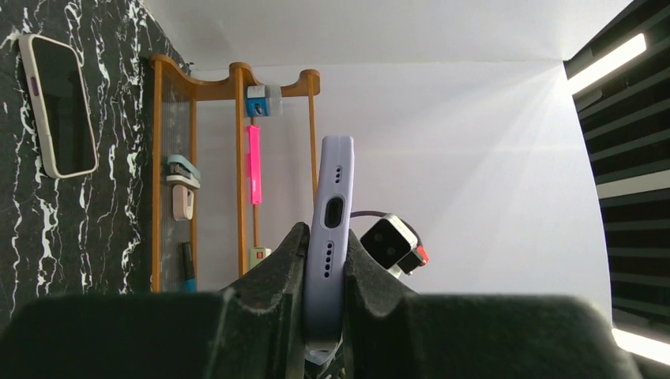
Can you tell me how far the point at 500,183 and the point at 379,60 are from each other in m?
0.424

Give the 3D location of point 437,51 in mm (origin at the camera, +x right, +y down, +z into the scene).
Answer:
(263, -342, 823)

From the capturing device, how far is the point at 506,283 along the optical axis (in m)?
0.783

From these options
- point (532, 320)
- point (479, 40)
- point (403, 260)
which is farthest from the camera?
point (479, 40)

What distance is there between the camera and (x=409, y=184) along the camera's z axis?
820 millimetres

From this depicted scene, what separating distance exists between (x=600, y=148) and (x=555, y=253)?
69.99 inches

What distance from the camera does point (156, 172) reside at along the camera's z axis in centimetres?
57.6

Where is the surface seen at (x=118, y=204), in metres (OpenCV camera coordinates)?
(-0.309, 0.017, 0.498)

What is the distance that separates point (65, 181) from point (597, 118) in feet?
8.636

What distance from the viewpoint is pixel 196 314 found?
0.107 ft

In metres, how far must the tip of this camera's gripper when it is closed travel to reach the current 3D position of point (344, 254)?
0.045

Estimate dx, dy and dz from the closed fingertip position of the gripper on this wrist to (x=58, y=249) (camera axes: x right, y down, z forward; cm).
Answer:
(-30.2, 4.6, 22.9)

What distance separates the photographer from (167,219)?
626 millimetres

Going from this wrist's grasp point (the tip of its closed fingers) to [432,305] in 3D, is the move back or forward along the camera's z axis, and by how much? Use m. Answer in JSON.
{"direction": "back", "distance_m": 0.116}

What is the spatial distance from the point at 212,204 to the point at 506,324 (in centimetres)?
80.3

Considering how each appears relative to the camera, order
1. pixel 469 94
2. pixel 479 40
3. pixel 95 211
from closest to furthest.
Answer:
1. pixel 95 211
2. pixel 479 40
3. pixel 469 94

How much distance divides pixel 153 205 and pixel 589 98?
2.565 meters

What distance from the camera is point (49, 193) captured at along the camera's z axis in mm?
371

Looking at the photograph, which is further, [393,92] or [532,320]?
[393,92]

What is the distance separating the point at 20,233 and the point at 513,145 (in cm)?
92.1

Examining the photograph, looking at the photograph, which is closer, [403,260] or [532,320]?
[532,320]

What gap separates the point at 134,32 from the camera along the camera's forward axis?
56.7 cm

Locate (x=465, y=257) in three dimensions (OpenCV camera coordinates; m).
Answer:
(0.319, 0.151, 0.793)

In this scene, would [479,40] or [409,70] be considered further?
[409,70]

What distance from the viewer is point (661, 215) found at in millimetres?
1789

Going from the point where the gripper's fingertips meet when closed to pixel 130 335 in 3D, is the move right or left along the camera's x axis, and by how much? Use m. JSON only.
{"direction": "left", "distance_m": 0.016}

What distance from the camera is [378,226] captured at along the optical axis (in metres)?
0.333
